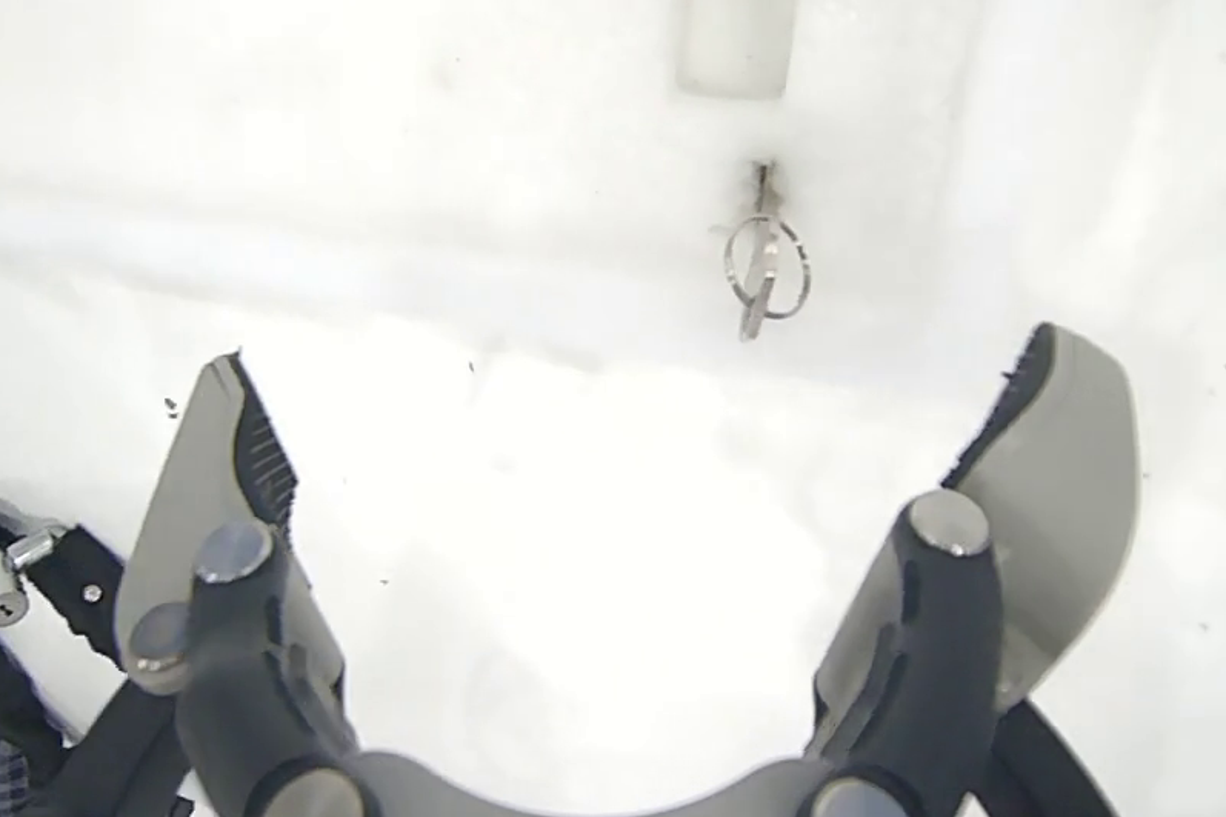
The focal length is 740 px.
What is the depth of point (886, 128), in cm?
14.0
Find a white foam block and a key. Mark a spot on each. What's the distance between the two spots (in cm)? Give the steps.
White foam block: at (519, 194), depth ~ 16.6 cm
Key: at (763, 266), depth ~ 15.2 cm
Difference across the image ~ 5.5 cm
Depth difference = 16.6 - 15.2 = 1.4 cm
Distance = sqrt(difference across the image**2 + depth difference**2) = sqrt(5.5**2 + 1.4**2) = 5.7 cm
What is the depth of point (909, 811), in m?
0.06
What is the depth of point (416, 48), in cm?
16.0
